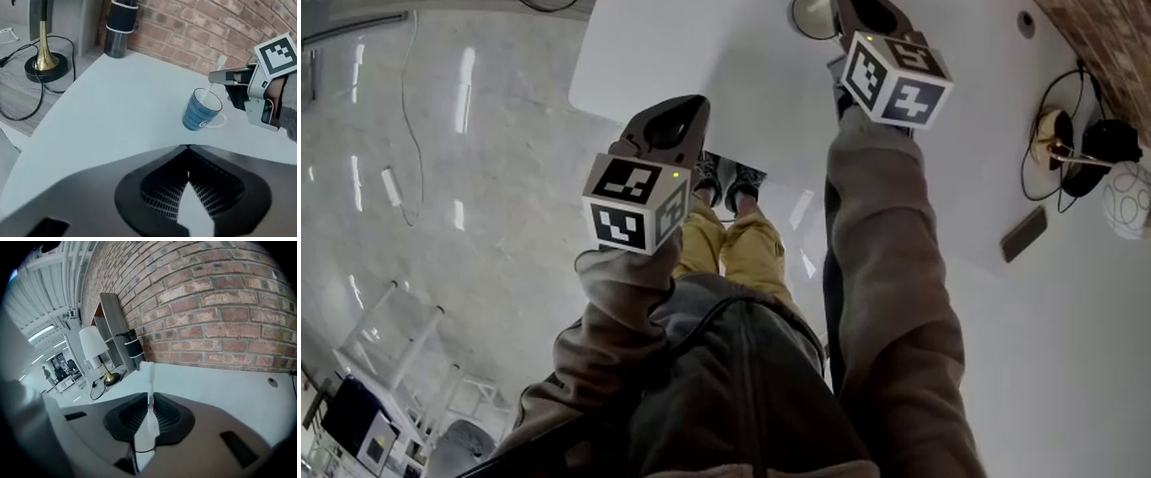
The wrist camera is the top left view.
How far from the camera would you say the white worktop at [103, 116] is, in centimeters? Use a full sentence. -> Measured from the camera, the white worktop at [103, 116] is 29.7cm away.
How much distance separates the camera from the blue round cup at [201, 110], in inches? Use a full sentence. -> The distance between the lens and the blue round cup at [201, 110] is 9.9in.
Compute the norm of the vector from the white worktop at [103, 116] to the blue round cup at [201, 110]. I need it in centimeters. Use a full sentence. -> Going straight from the white worktop at [103, 116] to the blue round cup at [201, 110] covers 21.3cm.
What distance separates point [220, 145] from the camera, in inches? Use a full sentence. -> Point [220, 145] sits 12.4in from the camera.
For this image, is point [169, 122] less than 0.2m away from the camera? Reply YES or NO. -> NO
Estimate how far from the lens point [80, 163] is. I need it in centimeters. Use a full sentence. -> The z-distance from the camera to point [80, 163] is 23.0cm.
